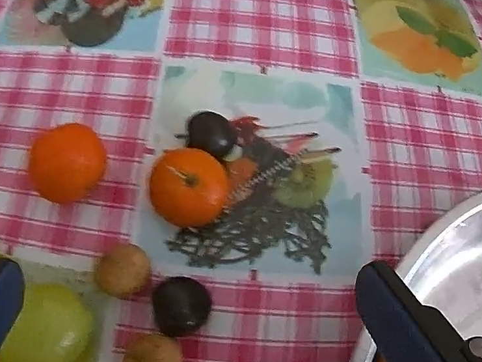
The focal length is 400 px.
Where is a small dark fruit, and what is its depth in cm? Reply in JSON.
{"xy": [180, 301], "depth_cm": 15.9}
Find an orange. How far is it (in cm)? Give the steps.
Position in the image: (68, 157)
Edges: (53, 128), (81, 198)
Span in pixels = √((81 - 53)² + (198 - 128)²) = 75 px
Actual span ≈ 3.5 cm
Depth = focal length × actual span / span in pixels = 400 × 3.5 / 75 = 18.7 cm
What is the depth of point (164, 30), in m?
0.251
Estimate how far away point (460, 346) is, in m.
0.063
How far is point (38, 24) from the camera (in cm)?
25.5
